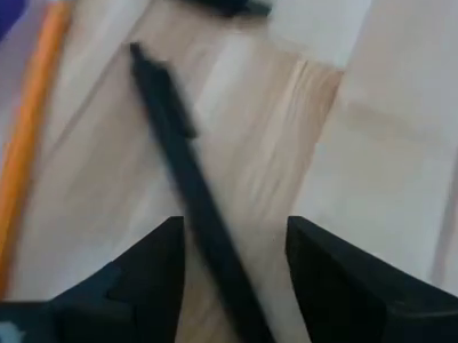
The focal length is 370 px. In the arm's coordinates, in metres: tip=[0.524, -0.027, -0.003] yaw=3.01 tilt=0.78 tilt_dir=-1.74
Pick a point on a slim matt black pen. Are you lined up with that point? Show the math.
Slim matt black pen: pixel (193, 189)
Where the gripper would land, going straight down: (240, 234)
Gap right in the image ≈ -0.014 m
Gap up in the image ≈ 0.011 m
Image right, in the arm's axes = (cos(yaw), sin(yaw)) = (cos(3.01), sin(3.01)) = (-0.991, 0.131)
Image up, in the arm's axes = (-sin(yaw), cos(yaw)) = (-0.131, -0.991)
Move = gap right × image right + gap up × image up = -0.014 × (-0.991, 0.131) + 0.011 × (-0.131, -0.991) = (0.012, -0.013) m
New position = tip + move = (0.524, -0.027) + (0.012, -0.013) = (0.536, -0.040) m
Distance to move = √(0.012² + (-0.013)²) = 0.018 m
Lined up (within 0.02 m)? 0.018 < 0.02, so yes
